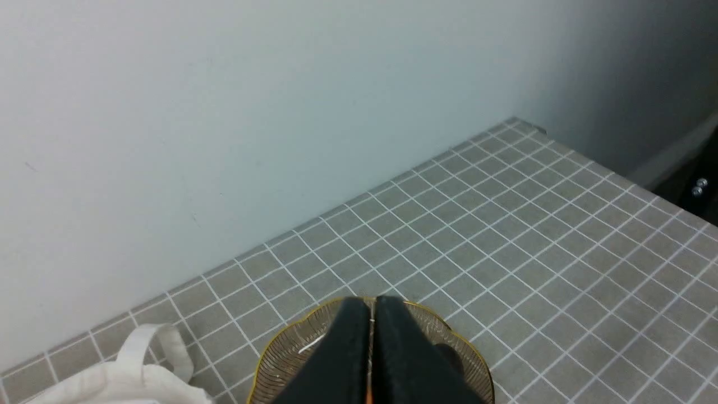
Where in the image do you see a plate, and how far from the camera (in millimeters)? x=468, y=350, 550 millimeters
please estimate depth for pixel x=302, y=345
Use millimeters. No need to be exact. The camera is 557 millimeters from pixel x=302, y=345.
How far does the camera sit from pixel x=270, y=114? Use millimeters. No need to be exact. It's about 553 millimeters away.
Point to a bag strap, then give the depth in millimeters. x=132, y=352, 467 millimeters
